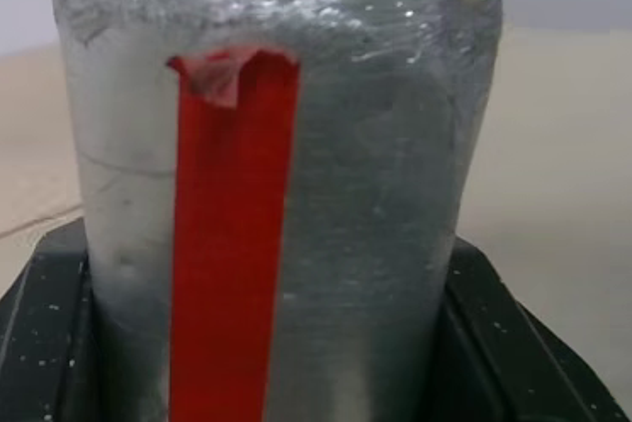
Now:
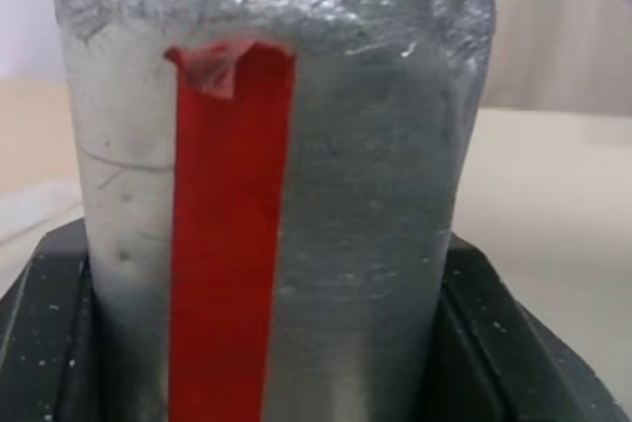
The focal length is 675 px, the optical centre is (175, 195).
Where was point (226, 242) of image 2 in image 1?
moved
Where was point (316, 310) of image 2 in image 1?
moved
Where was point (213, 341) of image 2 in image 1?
moved
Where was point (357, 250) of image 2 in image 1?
moved
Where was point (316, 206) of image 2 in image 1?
moved
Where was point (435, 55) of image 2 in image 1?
moved
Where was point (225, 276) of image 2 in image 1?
moved
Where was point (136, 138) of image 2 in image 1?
moved
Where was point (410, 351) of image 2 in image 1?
on the gripper
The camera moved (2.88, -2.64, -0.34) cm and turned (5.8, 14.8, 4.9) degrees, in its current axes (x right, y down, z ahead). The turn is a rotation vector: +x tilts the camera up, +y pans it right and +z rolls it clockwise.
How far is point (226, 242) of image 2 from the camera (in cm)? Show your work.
Same point in image 1: it moved, so can't triangulate
Estimated depth ≈ 6.2 cm
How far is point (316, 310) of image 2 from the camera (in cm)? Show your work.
Same point in image 1: it moved, so can't triangulate
Estimated depth ≈ 6.4 cm
